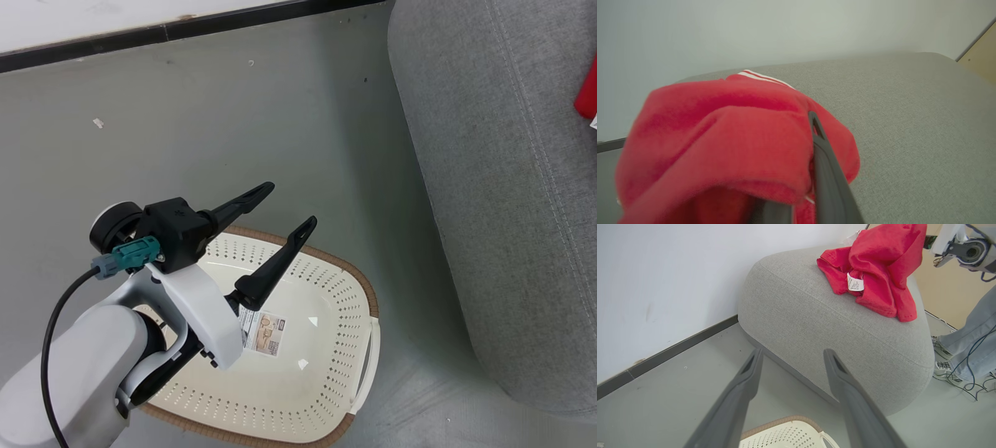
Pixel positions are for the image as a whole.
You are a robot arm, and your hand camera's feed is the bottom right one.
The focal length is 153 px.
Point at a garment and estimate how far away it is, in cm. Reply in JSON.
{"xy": [877, 270], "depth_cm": 29.8}
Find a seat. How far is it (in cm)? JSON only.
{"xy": [830, 326], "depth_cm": 33.8}
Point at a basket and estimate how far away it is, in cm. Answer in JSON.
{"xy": [784, 435], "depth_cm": 32.8}
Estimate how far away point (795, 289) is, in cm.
36.0
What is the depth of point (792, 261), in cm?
40.9
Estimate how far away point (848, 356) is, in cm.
33.6
